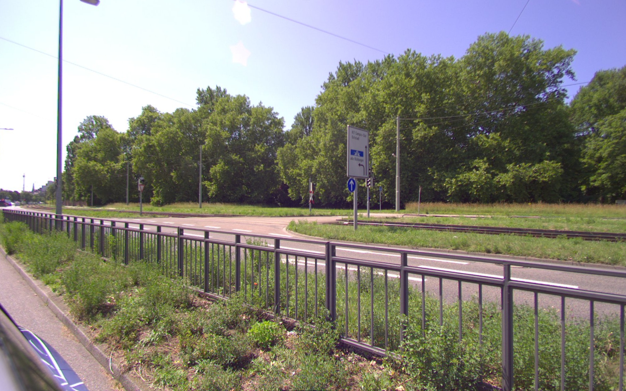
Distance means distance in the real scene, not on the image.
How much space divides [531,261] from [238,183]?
6078 cm

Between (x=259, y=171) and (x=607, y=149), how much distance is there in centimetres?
5468

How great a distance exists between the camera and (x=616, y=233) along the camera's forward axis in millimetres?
14282

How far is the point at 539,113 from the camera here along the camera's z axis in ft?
147

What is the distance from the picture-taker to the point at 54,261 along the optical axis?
609cm

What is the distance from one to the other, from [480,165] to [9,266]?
1635 inches

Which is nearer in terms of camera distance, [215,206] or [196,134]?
[215,206]

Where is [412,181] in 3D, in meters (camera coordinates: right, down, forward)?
(13.75, -1.74, 42.99)

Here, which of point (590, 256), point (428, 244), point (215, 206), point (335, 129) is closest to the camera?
point (590, 256)

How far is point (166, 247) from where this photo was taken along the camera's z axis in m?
7.66

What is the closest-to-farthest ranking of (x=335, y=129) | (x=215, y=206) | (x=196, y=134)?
(x=335, y=129) < (x=215, y=206) < (x=196, y=134)

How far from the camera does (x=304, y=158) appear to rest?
57795mm

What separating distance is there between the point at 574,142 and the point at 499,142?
8872mm

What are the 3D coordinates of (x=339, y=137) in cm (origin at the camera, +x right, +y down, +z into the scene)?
(462, -807, 4784)

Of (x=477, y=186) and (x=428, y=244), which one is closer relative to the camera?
(x=428, y=244)

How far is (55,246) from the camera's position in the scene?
688 centimetres

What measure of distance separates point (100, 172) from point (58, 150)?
264 ft

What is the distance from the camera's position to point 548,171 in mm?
35811

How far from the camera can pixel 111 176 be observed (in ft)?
260

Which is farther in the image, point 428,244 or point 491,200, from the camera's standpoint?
point 491,200

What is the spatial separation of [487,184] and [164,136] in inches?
2276

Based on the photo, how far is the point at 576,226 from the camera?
15667 mm

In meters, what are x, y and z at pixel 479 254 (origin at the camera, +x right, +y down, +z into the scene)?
(5.05, 1.74, 9.57)
